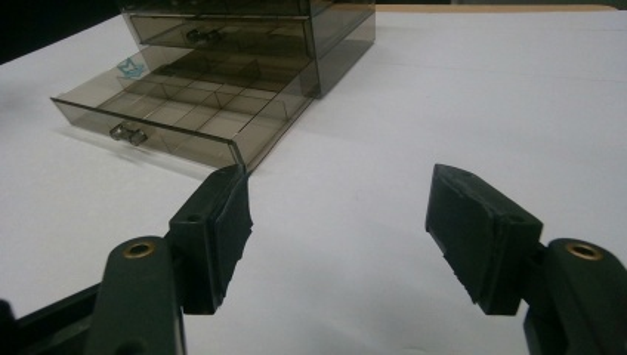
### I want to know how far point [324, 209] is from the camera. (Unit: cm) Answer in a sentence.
Relative to the camera, point [324, 209] sits at a depth of 19.3 centimetres.

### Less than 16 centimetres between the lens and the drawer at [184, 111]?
No

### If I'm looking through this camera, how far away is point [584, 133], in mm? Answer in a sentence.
Point [584, 133] appears at a camera distance of 212 millimetres.

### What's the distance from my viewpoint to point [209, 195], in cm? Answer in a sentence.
The camera sees point [209, 195] at a depth of 8.0 centimetres.

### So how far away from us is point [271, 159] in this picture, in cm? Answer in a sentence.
The camera sees point [271, 159] at a depth of 23.5 centimetres.

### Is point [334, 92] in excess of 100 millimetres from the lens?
Yes

